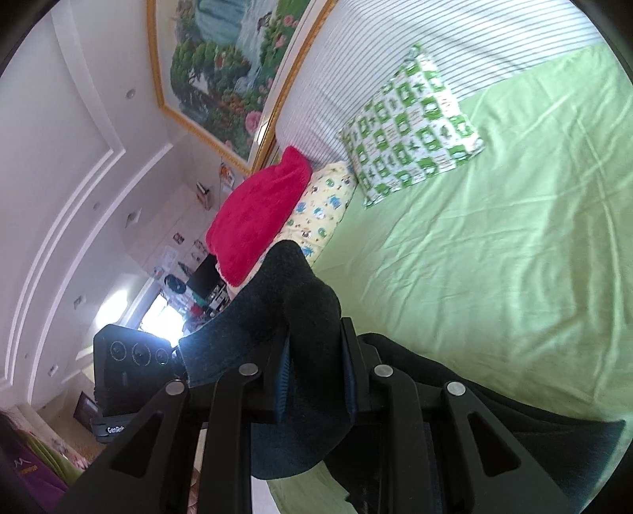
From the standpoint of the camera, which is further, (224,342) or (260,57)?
(260,57)

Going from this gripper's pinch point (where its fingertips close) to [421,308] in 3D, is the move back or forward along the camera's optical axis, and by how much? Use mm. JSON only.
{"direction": "forward", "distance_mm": 132}

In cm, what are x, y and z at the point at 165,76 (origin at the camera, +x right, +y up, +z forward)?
(-95.3, 118.8, 99.8)

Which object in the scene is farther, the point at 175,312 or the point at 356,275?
the point at 175,312

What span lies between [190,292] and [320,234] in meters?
2.61

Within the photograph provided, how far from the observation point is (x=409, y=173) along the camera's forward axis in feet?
1.44

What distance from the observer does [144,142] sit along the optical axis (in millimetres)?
1557

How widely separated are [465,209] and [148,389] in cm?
42.0

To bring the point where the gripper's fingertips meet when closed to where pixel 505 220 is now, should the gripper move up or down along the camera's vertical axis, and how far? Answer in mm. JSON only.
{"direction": "up", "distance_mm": 84}

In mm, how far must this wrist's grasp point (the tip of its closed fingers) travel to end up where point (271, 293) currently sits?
32

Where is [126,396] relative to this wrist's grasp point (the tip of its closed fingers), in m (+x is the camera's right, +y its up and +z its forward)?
(-0.155, -0.074, 0.002)

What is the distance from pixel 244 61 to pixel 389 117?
762 millimetres

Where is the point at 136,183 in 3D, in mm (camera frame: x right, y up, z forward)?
(-1698, 743, 1788)

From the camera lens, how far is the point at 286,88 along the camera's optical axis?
0.76m

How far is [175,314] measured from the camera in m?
4.01

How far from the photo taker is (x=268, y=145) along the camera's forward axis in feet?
3.80

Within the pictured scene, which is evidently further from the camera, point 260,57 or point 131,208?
point 131,208

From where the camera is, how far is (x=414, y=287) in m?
0.29

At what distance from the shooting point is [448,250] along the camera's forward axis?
0.908ft

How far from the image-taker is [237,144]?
1333mm

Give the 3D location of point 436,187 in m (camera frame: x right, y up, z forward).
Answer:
(0.214, 0.129, 0.374)

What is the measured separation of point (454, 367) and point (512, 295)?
8.5cm

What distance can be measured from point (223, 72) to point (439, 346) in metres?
1.26

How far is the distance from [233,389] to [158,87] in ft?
6.37

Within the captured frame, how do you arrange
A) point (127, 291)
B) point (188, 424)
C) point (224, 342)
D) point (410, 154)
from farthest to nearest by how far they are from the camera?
point (127, 291) → point (410, 154) → point (224, 342) → point (188, 424)

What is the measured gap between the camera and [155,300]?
408.9cm

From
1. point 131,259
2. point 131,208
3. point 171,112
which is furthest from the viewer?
point 131,259
